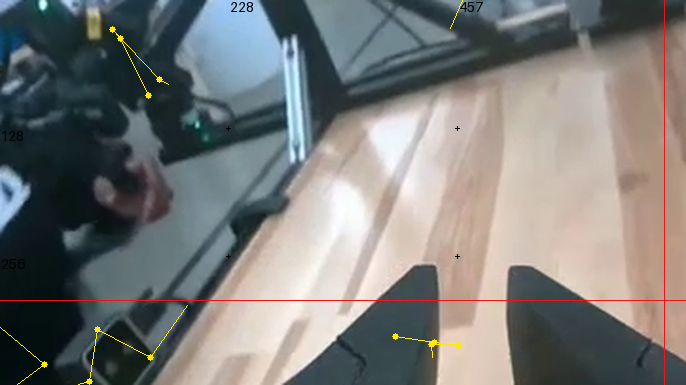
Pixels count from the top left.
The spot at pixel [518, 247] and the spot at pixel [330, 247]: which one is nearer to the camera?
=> The spot at pixel [518, 247].
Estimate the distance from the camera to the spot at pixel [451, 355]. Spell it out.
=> Thirty-three centimetres.
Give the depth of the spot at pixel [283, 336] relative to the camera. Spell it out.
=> Forty-two centimetres.
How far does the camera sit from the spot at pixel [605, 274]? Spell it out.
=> Thirty-three centimetres.
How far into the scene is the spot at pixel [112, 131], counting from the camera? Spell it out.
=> Seventy-one centimetres.
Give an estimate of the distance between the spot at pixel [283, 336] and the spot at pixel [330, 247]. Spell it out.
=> Ten centimetres.
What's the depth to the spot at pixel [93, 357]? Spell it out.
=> Forty-one centimetres.
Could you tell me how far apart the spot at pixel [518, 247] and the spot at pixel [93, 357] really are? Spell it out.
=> Twenty-eight centimetres.
